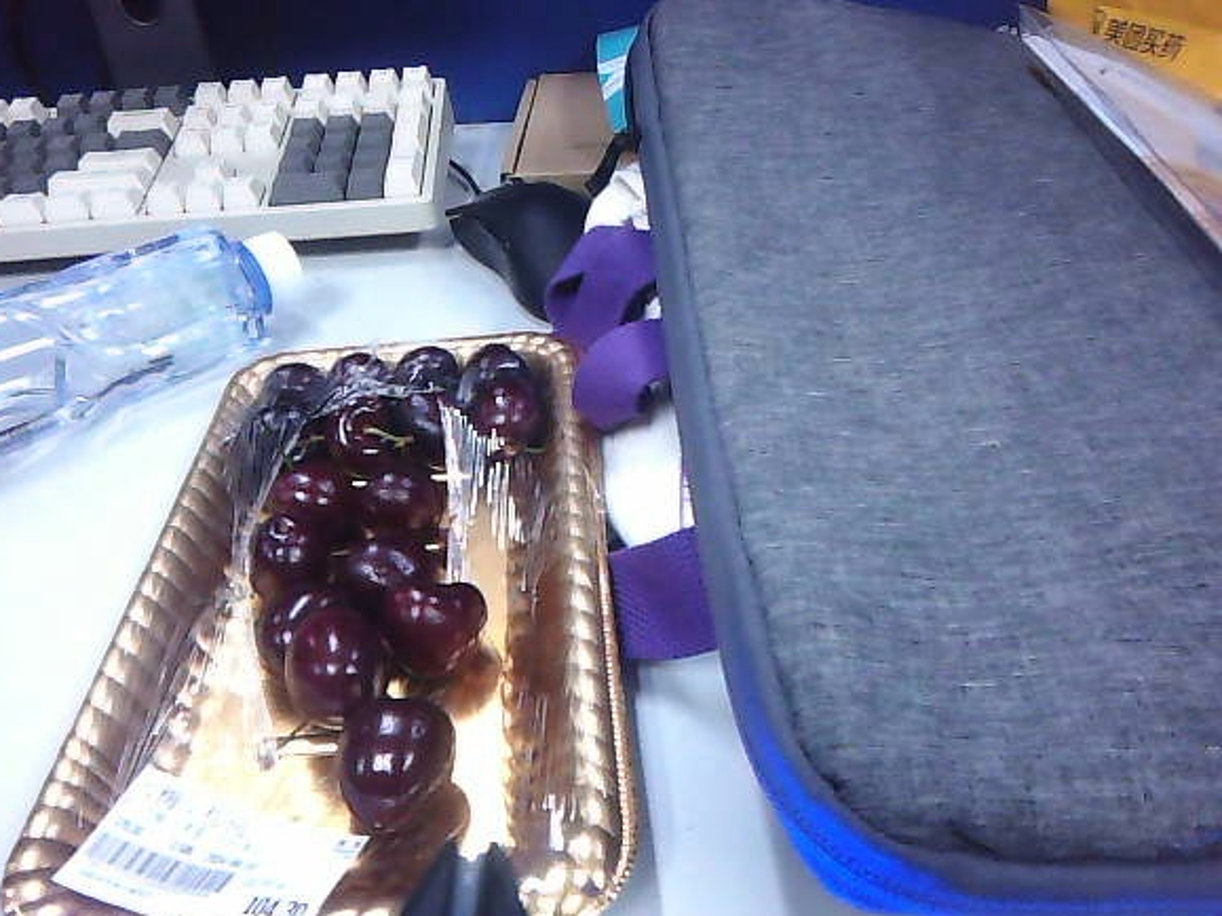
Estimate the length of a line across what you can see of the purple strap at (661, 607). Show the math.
Real size ≈ 3.3 cm
Endpoints: (649, 544), (672, 660)
Size in the image = √((672 - 649)² + (660 - 544)²) = 118 px
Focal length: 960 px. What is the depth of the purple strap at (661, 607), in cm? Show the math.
Depth = focal length · real size / size in the image = 960 · 3.3 / 118 = 26.8 cm
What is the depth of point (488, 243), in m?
0.457
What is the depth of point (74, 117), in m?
0.543
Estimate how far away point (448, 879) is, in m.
0.089
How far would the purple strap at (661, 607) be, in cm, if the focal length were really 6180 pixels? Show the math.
Depth = focal length · real size / size in the image = 6180 · 3.3 / 118 = 172.8 cm
